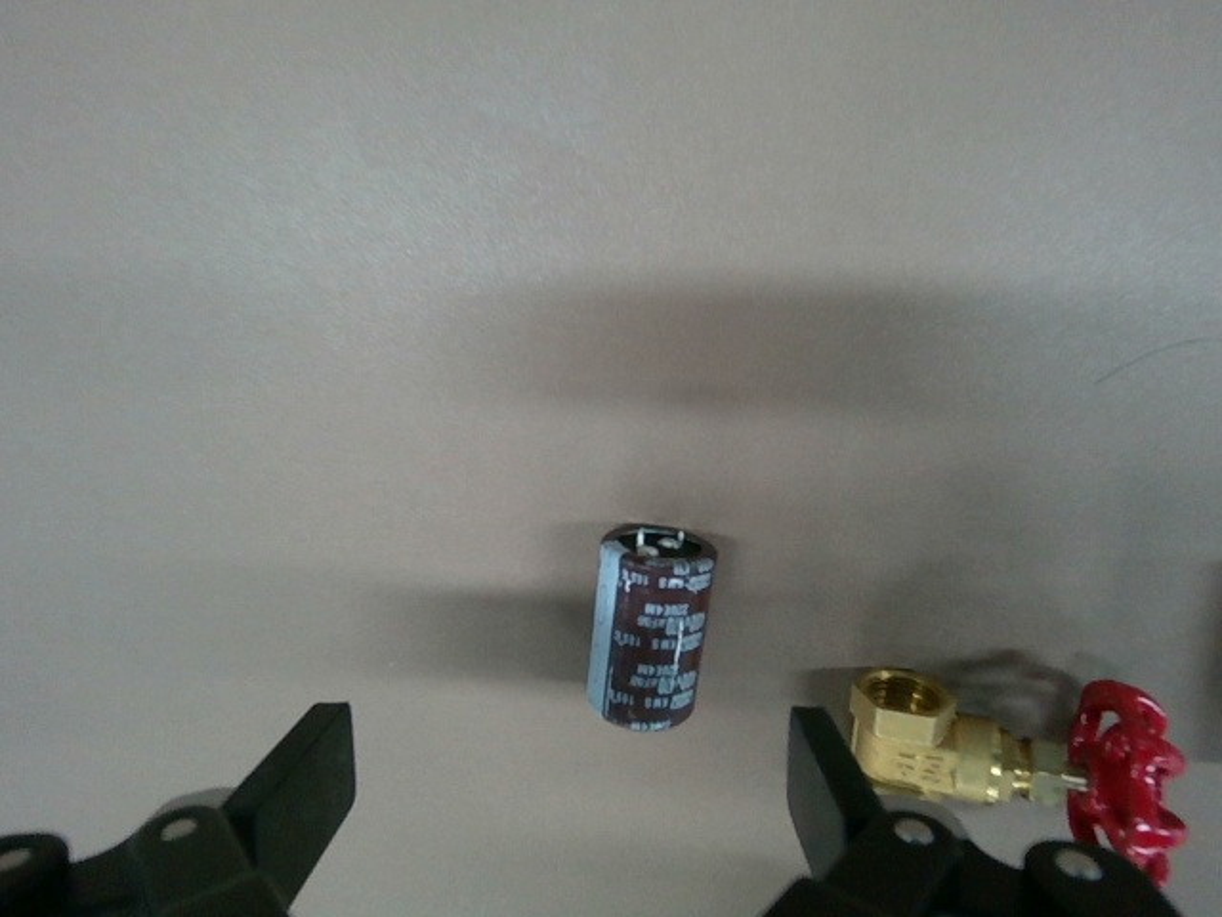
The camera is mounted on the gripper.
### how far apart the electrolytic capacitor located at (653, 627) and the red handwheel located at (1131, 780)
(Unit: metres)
0.115 m

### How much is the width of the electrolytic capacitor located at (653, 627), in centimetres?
2.8 cm

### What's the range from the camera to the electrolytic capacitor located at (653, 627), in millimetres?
182 mm

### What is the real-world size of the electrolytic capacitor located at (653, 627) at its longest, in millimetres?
53 mm

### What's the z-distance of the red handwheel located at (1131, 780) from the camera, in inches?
6.6 in

